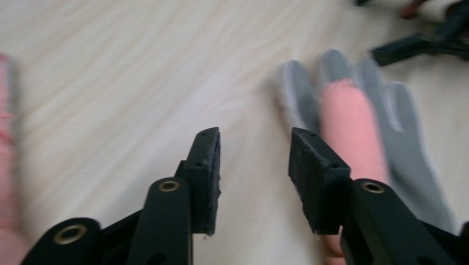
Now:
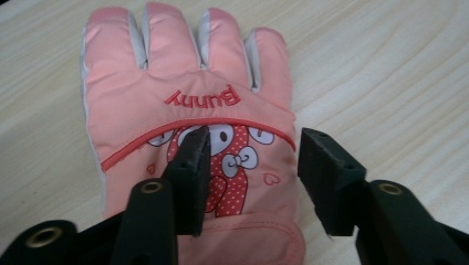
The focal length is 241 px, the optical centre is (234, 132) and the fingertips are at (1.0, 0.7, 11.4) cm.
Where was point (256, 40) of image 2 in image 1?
out of view
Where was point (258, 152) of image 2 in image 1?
out of view
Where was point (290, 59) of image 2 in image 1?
[28, 71]
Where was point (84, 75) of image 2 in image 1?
out of view
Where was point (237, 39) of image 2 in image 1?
out of view
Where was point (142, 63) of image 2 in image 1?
out of view
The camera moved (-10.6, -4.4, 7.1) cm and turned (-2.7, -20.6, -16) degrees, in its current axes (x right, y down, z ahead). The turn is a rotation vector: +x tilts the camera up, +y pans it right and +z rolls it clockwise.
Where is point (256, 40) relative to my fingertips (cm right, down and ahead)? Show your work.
Match in image 1: out of view, so can't triangulate
Depth: about 13.7 cm
Right of the camera = (x - centre x) * depth / focal length = (256 - 234) * 13.7 / 241 = 1.3 cm
Down from the camera = (y - centre y) * depth / focal length = (40 - 132) * 13.7 / 241 = -5.2 cm
Offset = (right, down, depth) - fingertips = (1.3, -5.2, 13.7) - (1.0, 0.7, 11.4) = (0.3, -5.9, 2.3) cm
Between the fingers? no
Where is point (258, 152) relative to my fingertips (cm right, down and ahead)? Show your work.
Match in image 1: out of view, so can't triangulate
Depth: about 10.7 cm
Right of the camera = (x - centre x) * depth / focal length = (258 - 234) * 10.7 / 241 = 1.1 cm
Down from the camera = (y - centre y) * depth / focal length = (152 - 132) * 10.7 / 241 = 0.9 cm
Offset = (right, down, depth) - fingertips = (1.1, 0.9, 10.7) - (1.0, 0.7, 11.4) = (0.1, 0.2, -0.7) cm
Between the fingers? yes
